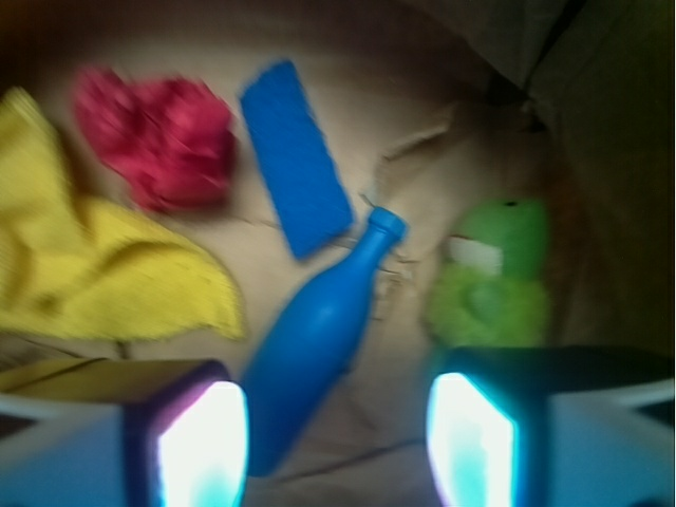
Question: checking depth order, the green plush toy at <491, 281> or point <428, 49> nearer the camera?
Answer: The green plush toy at <491, 281>, by the look of it.

